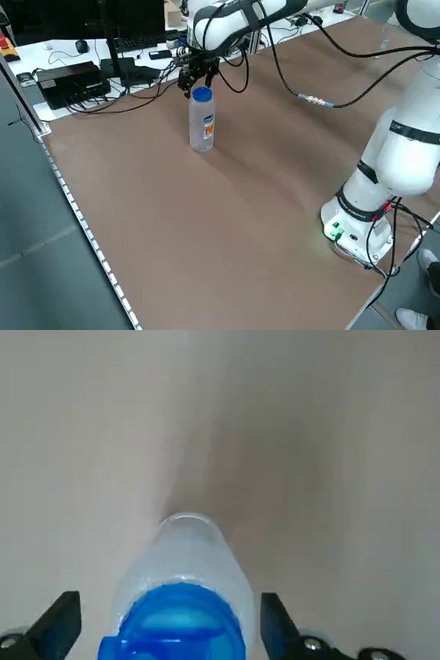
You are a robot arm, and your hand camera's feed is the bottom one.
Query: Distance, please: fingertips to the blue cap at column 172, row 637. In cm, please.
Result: about 2.5cm
